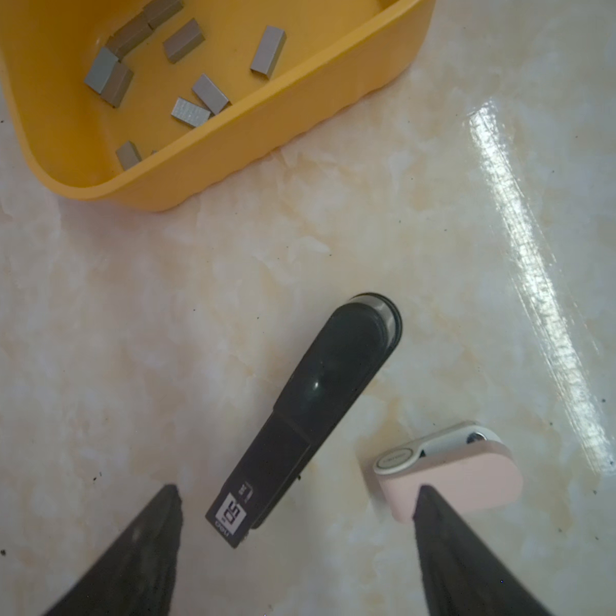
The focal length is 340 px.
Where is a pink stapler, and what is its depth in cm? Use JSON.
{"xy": [455, 480], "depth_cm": 15.6}
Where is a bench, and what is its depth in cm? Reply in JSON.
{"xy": [29, 320], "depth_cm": 26.7}
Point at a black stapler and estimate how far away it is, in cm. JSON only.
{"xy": [316, 389], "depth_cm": 15.7}
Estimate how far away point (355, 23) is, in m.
0.209
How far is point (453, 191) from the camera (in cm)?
19.5
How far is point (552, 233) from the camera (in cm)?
18.2
